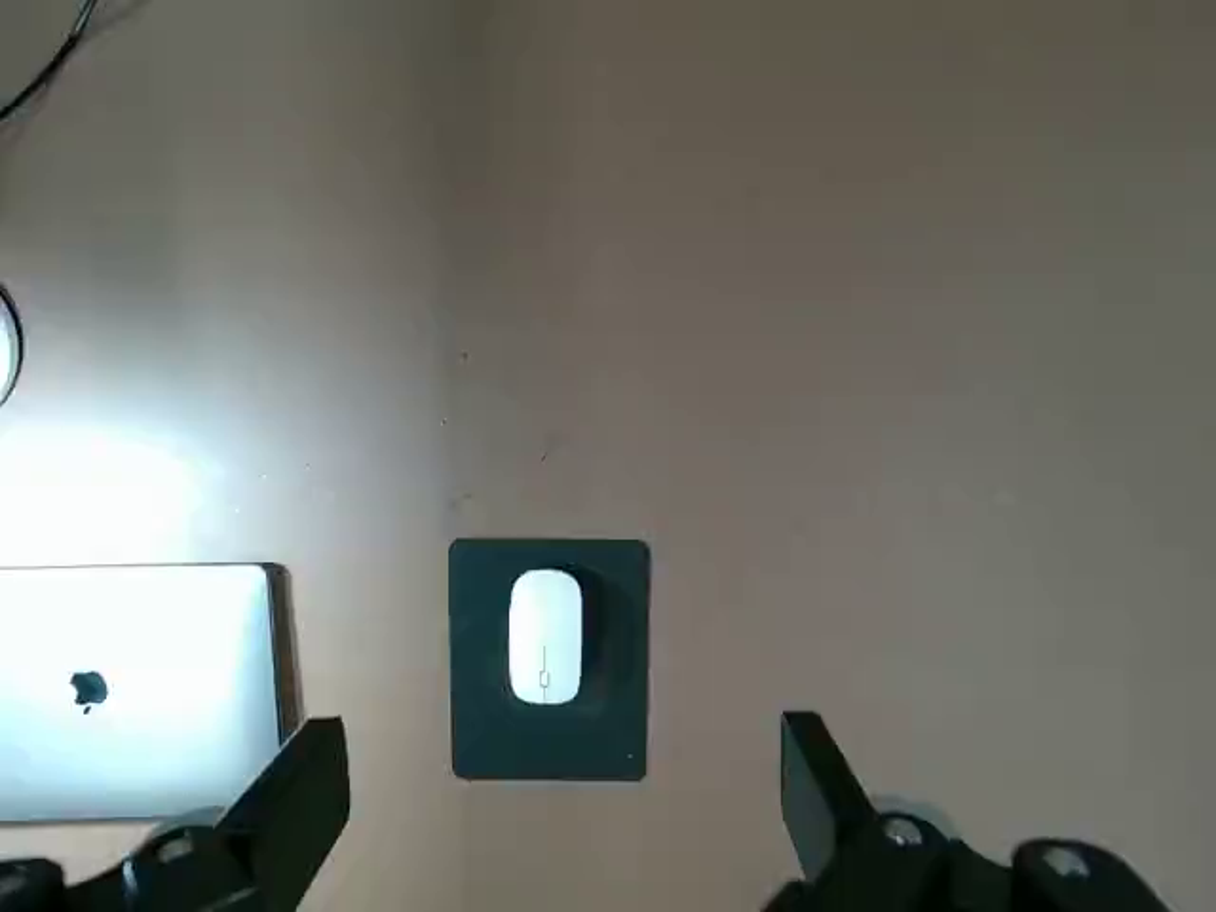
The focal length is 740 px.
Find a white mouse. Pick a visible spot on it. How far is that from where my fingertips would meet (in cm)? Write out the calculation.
Where the fingertips would meet: pixel (570, 717), depth ≈ 15.6 cm
White mouse: pixel (546, 597), depth ≈ 57.2 cm
Ahead = object depth - fingertip depth = 57.2 - 15.6 = 41.6 cm
Right of the fingertips ≈ -4.1 cm
Down from the fingertips ≈ 5.3 cm
Total distance = √(ahead² + right² + down²) = √(41.6² + (-4.1)² + 5.3²) = 42.1 cm
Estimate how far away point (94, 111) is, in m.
0.559
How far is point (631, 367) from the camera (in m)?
0.579
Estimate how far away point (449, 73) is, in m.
0.554
